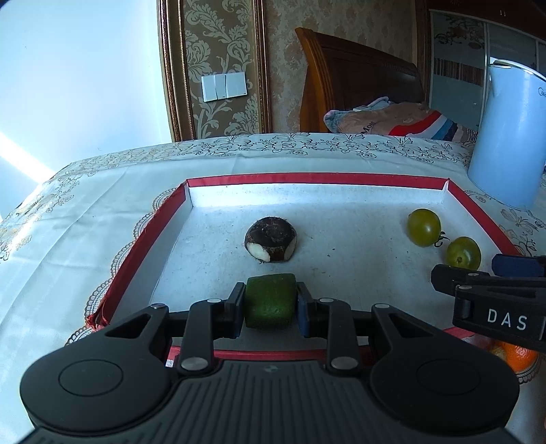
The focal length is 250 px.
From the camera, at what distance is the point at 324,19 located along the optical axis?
0.971m

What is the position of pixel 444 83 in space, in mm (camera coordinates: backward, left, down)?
(-2388, -2308, -1907)

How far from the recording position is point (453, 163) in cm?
40.0

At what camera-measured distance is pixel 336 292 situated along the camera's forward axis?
7.00 inches

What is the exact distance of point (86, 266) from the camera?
20.6 cm

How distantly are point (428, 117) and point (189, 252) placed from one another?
1.693 metres

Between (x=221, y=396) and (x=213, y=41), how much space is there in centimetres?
90.8

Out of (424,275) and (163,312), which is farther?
(424,275)

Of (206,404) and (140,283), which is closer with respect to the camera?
(206,404)

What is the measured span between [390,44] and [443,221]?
81.69 inches

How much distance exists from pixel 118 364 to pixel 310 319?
75mm

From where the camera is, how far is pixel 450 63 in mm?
2179

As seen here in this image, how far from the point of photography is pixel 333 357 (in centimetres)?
6.3

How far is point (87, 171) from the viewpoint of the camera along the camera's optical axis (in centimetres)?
43.2

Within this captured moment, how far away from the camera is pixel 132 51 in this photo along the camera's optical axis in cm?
53.6

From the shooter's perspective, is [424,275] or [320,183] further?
[320,183]

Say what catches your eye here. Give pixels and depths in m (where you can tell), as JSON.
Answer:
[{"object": "orange fruit", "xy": [520, 355]}, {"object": "green fruit chunk", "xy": [271, 301], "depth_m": 0.132}, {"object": "dark brown water chestnut", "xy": [271, 243]}, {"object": "red-rimmed white tray", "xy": [313, 178], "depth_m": 0.266}]

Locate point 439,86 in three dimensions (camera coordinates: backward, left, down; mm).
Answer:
(-2474, -2252, -1879)
